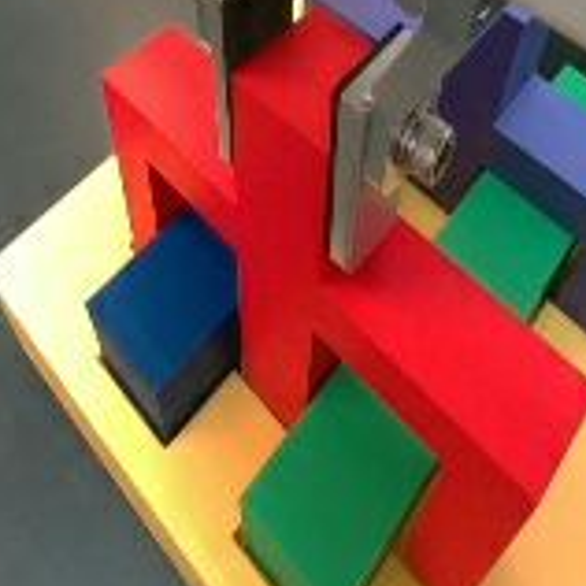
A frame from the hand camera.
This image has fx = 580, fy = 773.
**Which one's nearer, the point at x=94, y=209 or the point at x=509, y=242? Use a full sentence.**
Depth-wise, of the point at x=94, y=209 and the point at x=509, y=242, the nearer is the point at x=509, y=242.

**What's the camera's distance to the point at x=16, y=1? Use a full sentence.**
The distance between the lens and the point at x=16, y=1 is 38.7 cm.

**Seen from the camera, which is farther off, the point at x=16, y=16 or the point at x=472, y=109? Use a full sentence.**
Of the point at x=16, y=16 and the point at x=472, y=109, the one farther from the camera is the point at x=16, y=16.

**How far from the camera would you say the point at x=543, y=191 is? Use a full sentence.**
The distance from the camera to the point at x=543, y=191 comes out to 21.1 cm.

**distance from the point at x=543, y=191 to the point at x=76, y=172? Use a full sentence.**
The point at x=543, y=191 and the point at x=76, y=172 are 24.2 cm apart.

